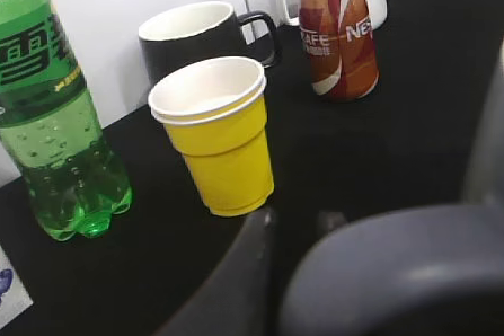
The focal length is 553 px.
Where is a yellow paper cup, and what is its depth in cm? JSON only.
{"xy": [213, 139], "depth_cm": 31.4}
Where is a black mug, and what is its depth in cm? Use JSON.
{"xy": [199, 37], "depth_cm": 42.4}
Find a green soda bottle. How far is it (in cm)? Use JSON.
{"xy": [18, 67], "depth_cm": 30.0}
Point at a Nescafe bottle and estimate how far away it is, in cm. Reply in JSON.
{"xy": [334, 4], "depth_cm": 41.5}
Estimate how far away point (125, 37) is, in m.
0.500
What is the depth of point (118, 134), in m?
0.474
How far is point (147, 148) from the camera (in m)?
0.440
